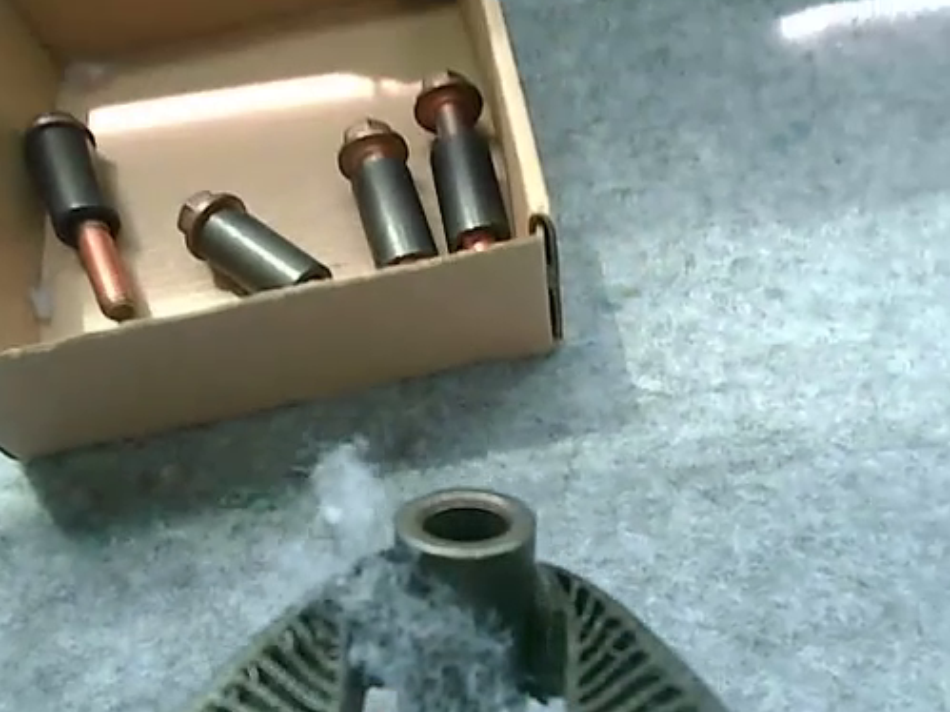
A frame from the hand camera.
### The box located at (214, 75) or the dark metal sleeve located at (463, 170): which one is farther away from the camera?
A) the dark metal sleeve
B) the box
B

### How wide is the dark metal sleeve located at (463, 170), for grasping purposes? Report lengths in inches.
0.7 inches

